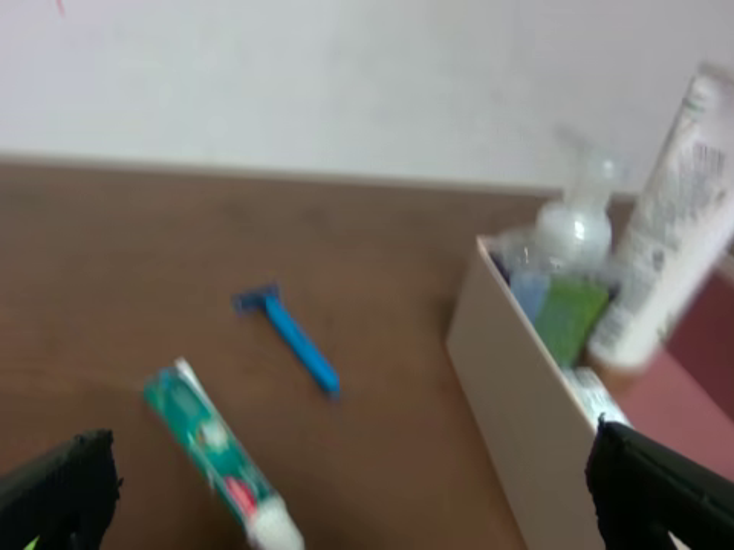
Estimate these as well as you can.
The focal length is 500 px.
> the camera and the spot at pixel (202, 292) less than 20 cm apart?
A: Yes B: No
B: No
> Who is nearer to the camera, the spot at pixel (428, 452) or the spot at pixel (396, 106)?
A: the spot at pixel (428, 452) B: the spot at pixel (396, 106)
A: the spot at pixel (428, 452)
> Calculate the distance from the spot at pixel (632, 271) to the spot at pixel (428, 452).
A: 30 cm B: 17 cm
B: 17 cm
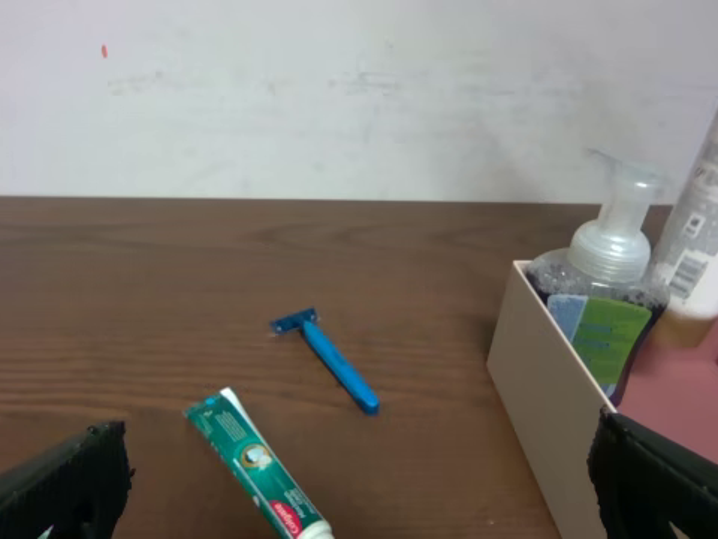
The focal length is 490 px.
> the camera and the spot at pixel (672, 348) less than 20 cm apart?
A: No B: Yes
A: No
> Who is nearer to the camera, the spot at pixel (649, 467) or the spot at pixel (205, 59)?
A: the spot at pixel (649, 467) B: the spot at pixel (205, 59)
A: the spot at pixel (649, 467)
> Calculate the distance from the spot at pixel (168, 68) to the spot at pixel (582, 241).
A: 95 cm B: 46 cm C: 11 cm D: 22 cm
B: 46 cm
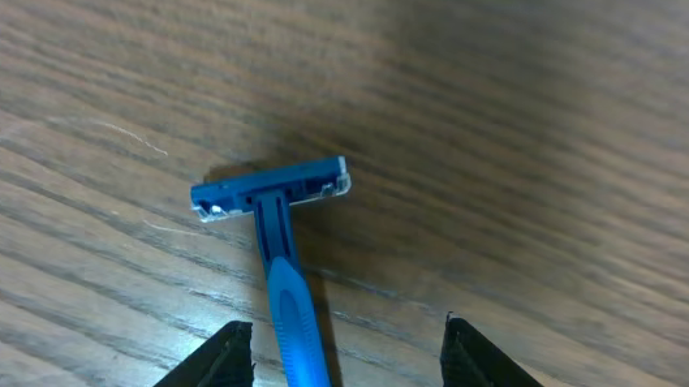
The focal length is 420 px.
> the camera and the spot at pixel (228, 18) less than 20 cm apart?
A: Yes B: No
A: Yes
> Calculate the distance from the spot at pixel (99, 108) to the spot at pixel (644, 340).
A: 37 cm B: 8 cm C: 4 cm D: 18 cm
D: 18 cm
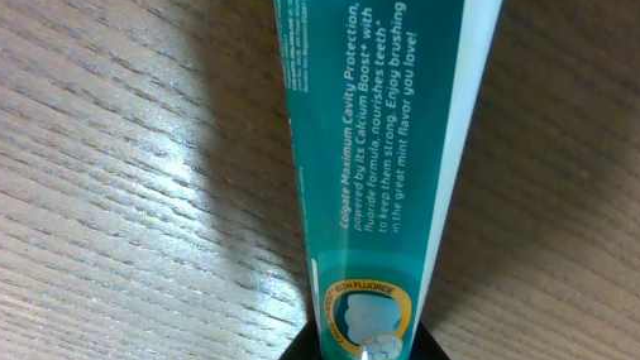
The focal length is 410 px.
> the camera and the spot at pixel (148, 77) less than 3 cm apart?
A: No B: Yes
A: No
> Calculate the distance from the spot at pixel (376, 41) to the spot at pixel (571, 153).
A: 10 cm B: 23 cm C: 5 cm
C: 5 cm
